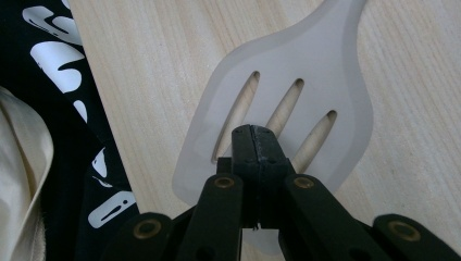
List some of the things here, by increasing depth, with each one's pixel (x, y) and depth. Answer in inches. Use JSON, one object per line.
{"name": "gray slotted spatula", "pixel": [320, 51], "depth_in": 4.3}
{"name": "cream cloth", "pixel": [26, 150], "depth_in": 5.9}
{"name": "black printed fabric", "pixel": [86, 195], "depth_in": 5.9}

